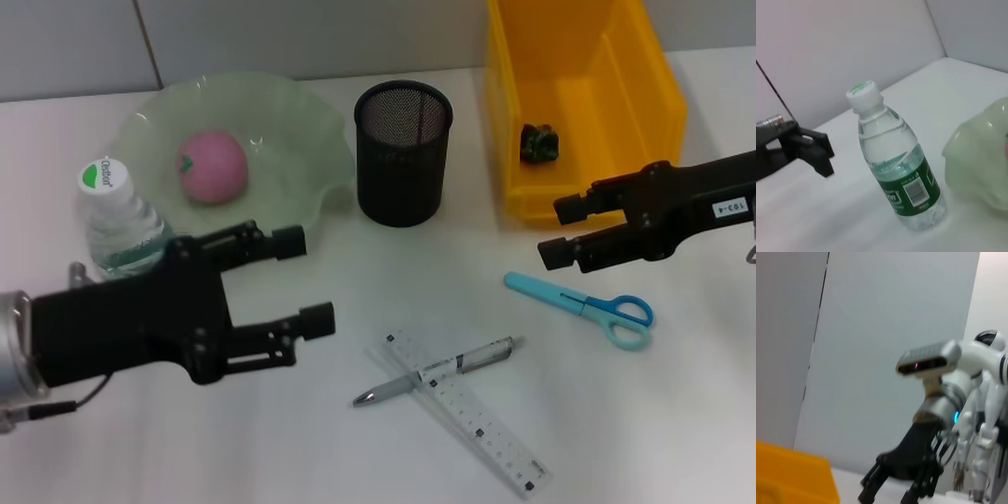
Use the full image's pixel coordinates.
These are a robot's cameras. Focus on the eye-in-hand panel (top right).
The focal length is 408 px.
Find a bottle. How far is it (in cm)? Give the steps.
Pixel: (896, 169)
Edge pixels: (858, 84), (930, 228)
Apparent span = √((930 - 858)² + (228 - 84)²) = 161 px
Actual span ≈ 17.9 cm
Distance = focal length · actual span / apparent span = 408 · 17.9 / 161 = 45.4 cm
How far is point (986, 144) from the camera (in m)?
0.519
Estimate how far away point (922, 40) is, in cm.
88.2
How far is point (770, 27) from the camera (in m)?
0.770
